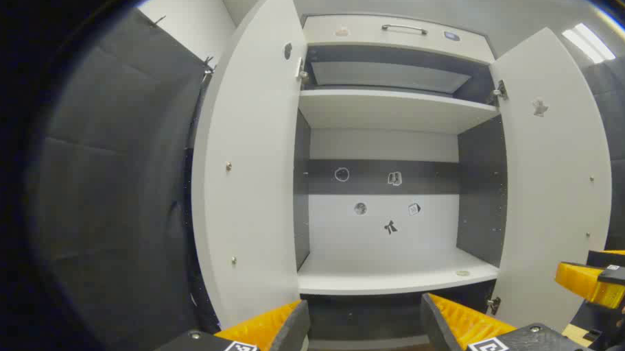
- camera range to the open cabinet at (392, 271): 453 mm
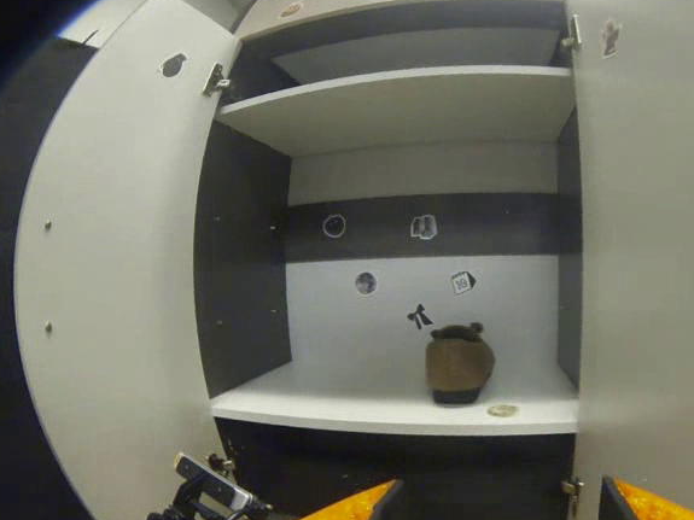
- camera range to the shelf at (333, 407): 445 mm
